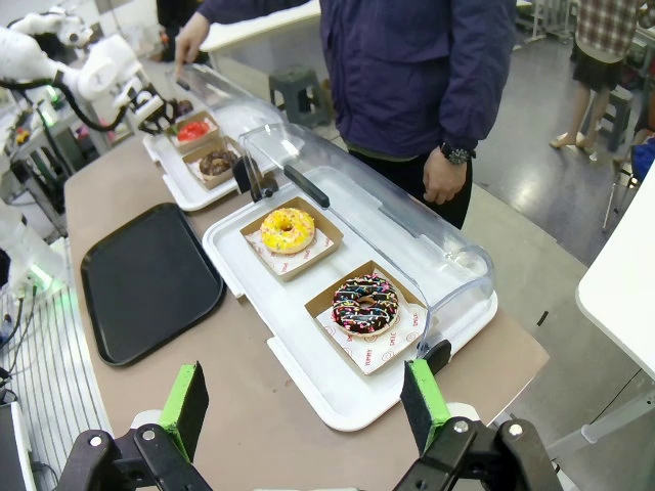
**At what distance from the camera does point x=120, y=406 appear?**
0.48 metres

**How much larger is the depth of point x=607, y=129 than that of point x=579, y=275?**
0.63 metres

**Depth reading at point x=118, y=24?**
2.22 metres

